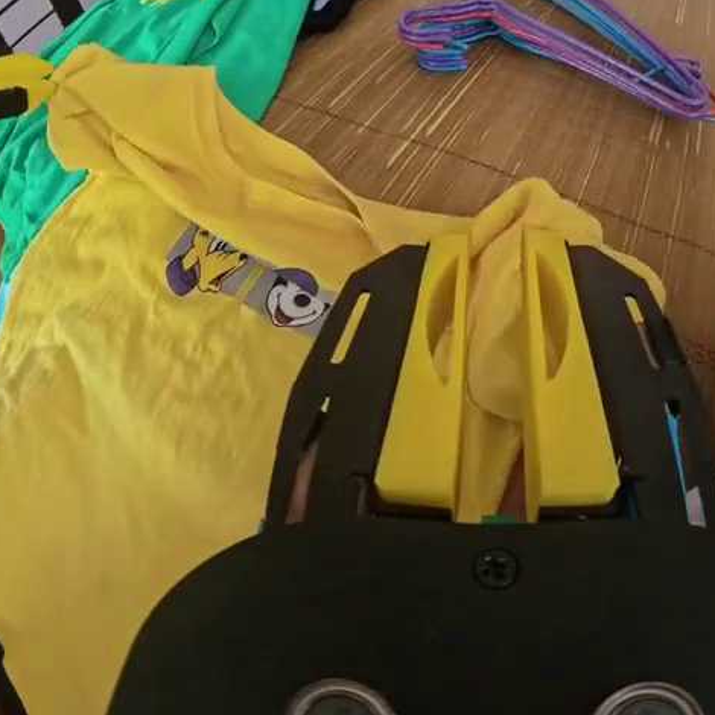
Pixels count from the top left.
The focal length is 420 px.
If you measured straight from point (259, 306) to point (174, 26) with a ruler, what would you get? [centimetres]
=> Approximately 65.8 cm
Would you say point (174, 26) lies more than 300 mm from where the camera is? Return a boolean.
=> True
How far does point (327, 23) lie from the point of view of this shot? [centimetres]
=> Approximately 57.0 cm
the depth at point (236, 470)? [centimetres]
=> Approximately 35.9 cm
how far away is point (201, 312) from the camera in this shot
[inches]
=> Approximately 15.5 in
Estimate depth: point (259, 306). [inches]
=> Approximately 15.3 in
